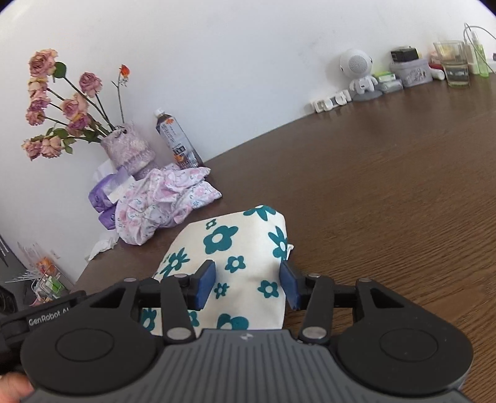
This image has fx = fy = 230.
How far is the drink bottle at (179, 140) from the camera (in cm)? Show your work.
Actual span ≈ 6.0 cm
Edges: (168, 147), (186, 136)
Span in pixels = √((186 - 168)² + (147 - 136)²) = 21 px
Depth = focal length · actual span / span in pixels = 230 · 6.0 / 21 = 65.7 cm
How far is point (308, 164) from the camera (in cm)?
35.5
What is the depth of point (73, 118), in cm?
44.8
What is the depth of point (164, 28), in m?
0.477
